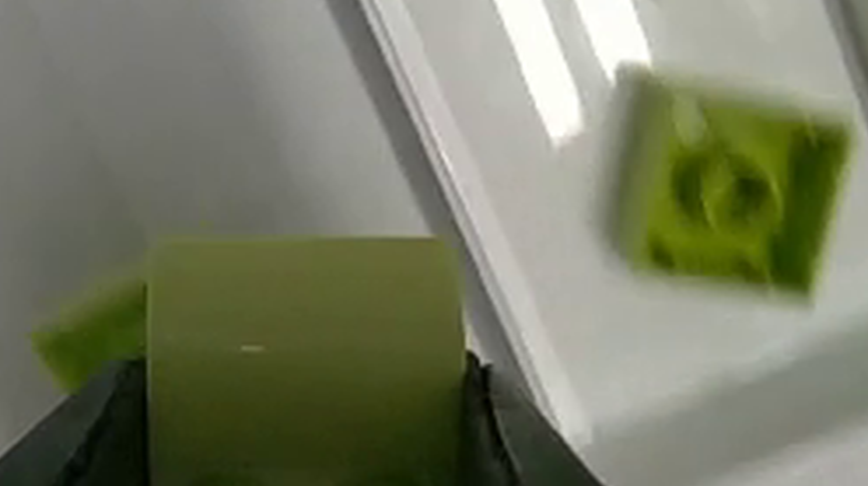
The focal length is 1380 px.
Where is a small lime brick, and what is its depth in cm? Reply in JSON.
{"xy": [729, 187], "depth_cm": 23.4}
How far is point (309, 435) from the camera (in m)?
0.139
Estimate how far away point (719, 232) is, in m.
0.232
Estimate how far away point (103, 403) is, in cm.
12.8
